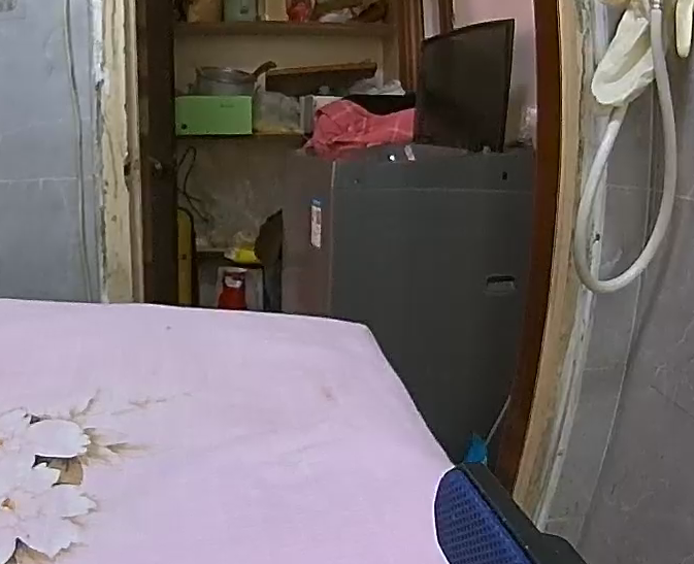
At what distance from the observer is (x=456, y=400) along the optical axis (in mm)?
1423

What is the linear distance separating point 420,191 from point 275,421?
0.937 m

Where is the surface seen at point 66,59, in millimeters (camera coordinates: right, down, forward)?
(-371, -312, 773)

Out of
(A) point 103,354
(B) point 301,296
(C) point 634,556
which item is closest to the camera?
(A) point 103,354

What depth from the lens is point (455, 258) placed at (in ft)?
4.425

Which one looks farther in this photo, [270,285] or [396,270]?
[270,285]

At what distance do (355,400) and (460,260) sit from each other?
930 millimetres

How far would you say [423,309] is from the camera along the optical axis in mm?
1353

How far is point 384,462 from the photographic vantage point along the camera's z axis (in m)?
0.376

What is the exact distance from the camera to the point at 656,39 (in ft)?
2.469

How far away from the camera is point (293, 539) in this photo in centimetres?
29.7

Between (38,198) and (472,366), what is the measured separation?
987 millimetres

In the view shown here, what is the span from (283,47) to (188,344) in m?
1.740

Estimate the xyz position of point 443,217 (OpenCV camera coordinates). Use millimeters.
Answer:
(207, -133, 1322)

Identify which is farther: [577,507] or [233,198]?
[233,198]

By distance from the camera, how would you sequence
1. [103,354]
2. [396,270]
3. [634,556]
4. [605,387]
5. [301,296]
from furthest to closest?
[301,296] → [396,270] → [605,387] → [634,556] → [103,354]

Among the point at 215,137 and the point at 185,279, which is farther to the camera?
the point at 215,137

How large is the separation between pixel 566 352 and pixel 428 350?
0.410 meters

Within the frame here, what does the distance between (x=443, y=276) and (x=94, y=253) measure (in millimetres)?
756

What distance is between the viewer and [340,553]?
29.0cm

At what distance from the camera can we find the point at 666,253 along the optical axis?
2.984ft

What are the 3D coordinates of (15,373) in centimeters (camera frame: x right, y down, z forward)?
(-25.9, 7.5, 45.1)

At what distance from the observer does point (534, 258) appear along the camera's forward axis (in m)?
1.099
